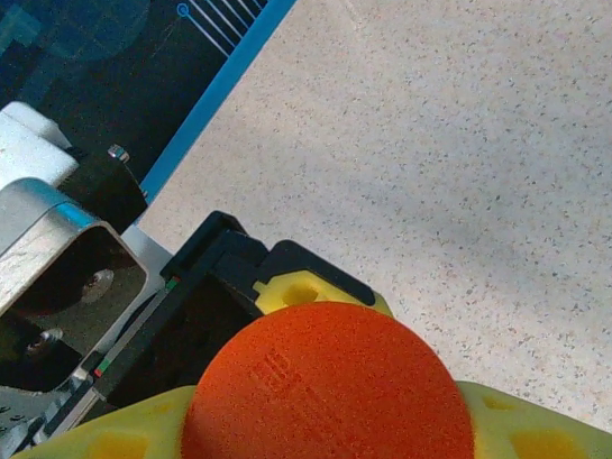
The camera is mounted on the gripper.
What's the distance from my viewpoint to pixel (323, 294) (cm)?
About 14.3 centimetres.
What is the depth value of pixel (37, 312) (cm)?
Pixel (37, 312) sits about 9.8 centimetres away.
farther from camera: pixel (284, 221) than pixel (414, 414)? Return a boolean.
True
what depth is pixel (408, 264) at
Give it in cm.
That's 38.5 centimetres.
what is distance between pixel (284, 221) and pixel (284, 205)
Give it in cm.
My estimate is 2.0 centimetres.
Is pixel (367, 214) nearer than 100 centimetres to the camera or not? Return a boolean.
True
